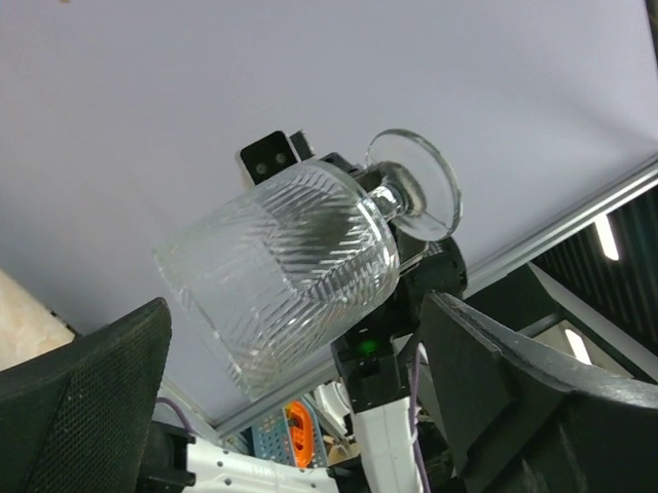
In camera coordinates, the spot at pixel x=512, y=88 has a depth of 66.2 cm.
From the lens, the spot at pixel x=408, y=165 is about 22.1 cm away.
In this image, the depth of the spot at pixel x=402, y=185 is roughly 22.3 cm.
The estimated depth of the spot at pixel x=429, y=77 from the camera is 63.2 cm.
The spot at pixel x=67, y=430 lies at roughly 7.7 cm from the camera.
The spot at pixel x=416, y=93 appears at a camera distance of 64.0 cm.
